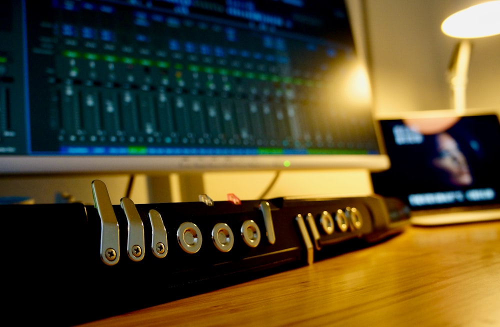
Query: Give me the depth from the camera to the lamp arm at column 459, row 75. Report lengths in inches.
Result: The lamp arm at column 459, row 75 appears at a camera distance of 54.2 inches.
